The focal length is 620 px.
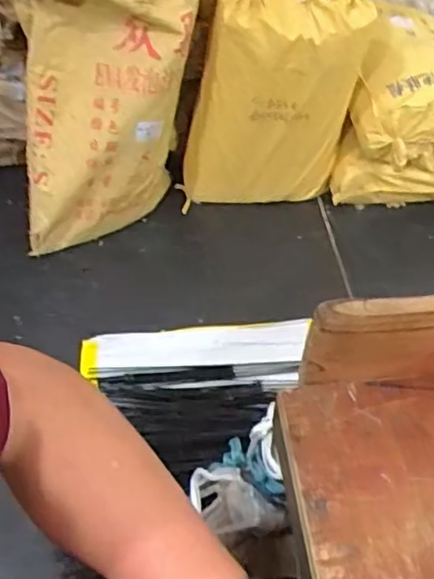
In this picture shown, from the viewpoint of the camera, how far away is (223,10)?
141.6cm

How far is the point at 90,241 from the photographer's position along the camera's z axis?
5.662ft

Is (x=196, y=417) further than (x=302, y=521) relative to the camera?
Yes

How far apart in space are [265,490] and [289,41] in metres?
1.238

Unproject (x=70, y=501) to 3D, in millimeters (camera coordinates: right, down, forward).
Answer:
(-81, 117, 354)

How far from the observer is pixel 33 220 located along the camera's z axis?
5.176 ft

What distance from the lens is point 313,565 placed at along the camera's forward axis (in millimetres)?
396

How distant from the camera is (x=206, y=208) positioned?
1846 mm

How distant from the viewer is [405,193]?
6.017 feet

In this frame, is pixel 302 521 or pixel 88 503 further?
pixel 302 521

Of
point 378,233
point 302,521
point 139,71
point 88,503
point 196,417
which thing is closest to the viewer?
point 88,503

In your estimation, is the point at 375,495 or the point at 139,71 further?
the point at 139,71

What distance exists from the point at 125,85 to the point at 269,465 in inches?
47.61

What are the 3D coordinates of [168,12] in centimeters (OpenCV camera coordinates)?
(-11.1, -63.3, 138.1)

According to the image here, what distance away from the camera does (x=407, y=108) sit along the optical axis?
5.266ft

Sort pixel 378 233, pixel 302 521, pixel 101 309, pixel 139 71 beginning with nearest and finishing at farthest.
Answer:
pixel 302 521, pixel 139 71, pixel 101 309, pixel 378 233

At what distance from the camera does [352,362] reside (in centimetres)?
46.7

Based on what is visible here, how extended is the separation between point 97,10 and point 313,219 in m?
0.813

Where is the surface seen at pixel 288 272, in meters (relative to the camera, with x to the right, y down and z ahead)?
(0.203, -0.050, 1.753)

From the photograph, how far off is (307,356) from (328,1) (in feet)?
4.017

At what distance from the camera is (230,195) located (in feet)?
6.172

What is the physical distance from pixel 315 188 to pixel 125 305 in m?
0.648

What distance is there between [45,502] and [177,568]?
82mm
